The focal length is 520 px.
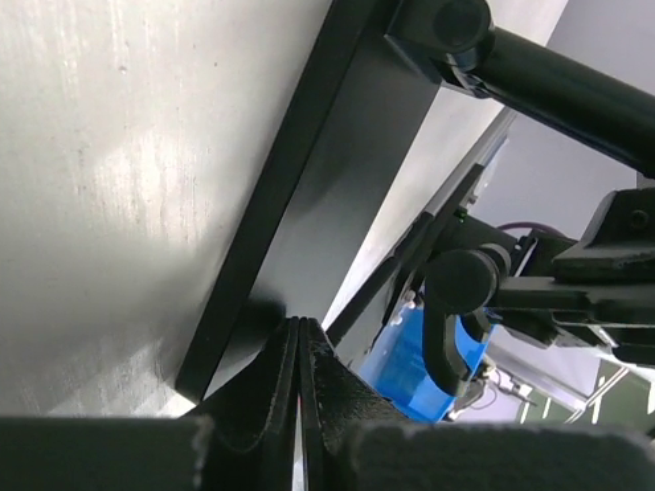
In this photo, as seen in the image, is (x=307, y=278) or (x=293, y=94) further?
(x=307, y=278)

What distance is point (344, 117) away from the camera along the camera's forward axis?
125mm

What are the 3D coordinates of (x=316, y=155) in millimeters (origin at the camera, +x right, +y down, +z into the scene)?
(-3, -21, 121)

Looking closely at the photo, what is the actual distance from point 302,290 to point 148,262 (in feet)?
0.235

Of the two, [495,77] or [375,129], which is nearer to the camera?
[495,77]

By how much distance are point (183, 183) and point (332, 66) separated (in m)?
0.043

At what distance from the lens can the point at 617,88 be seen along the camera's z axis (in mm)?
122

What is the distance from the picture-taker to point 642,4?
0.572 metres

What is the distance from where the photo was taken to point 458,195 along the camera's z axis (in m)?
0.454

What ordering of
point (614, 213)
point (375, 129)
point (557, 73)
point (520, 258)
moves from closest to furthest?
point (557, 73) → point (375, 129) → point (614, 213) → point (520, 258)

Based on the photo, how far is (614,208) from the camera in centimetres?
18.1

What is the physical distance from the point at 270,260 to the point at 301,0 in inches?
2.27

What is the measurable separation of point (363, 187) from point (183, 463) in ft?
0.467

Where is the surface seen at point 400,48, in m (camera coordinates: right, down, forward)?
(0.018, -0.048, 0.129)

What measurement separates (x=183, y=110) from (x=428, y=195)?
0.333m

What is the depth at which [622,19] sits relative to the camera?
1.924 ft

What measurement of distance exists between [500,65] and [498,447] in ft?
0.370

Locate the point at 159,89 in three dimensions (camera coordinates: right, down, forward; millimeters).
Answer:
(-25, -23, 75)

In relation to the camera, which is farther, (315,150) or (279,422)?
(315,150)

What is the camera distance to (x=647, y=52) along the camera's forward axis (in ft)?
1.940

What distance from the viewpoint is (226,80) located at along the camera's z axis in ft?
0.294

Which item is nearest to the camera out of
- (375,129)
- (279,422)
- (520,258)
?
(279,422)

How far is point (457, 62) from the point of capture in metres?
0.124
